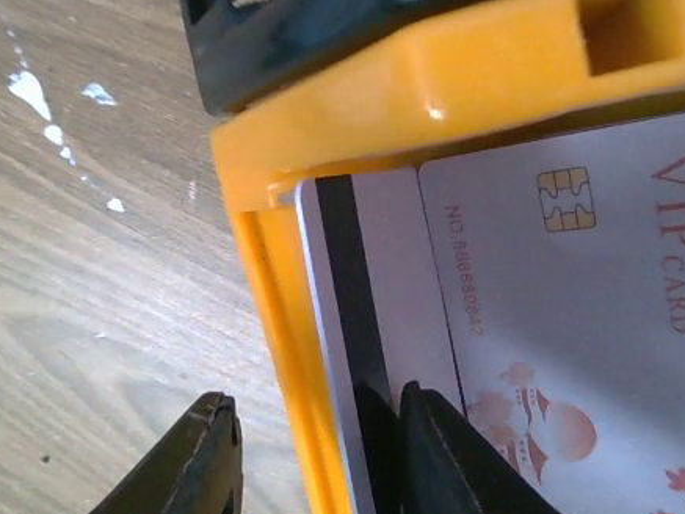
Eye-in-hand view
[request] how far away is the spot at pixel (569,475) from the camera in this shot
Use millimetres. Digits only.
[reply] 126
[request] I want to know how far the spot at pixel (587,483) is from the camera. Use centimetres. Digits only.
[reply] 12.5
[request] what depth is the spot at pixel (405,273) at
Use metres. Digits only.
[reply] 0.109
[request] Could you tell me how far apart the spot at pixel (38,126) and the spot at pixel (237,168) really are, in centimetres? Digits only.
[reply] 8.0
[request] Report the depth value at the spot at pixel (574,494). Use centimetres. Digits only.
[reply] 12.6
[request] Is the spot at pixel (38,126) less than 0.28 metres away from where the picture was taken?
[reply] Yes.
